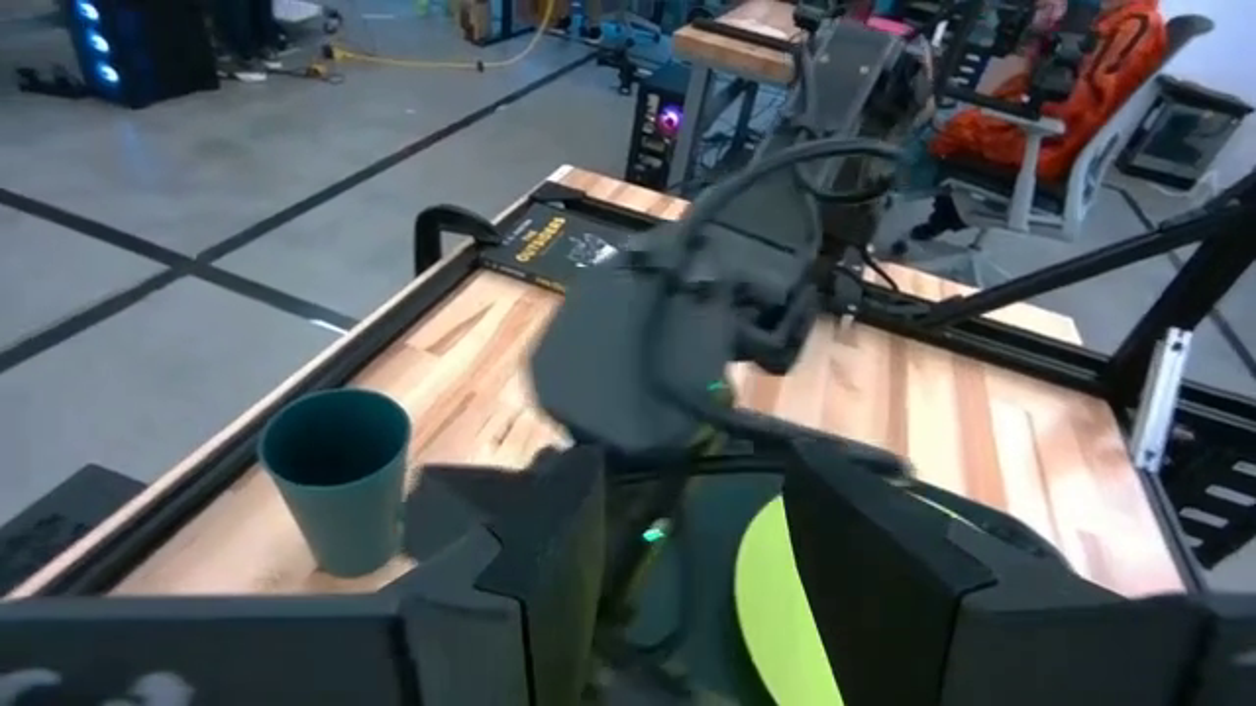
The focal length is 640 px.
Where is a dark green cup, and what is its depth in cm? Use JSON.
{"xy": [334, 442], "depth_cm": 40.8}
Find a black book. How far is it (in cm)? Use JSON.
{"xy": [560, 242], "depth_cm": 76.4}
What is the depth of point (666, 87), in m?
2.650
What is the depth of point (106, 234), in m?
2.051
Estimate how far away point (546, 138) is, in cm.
327.7
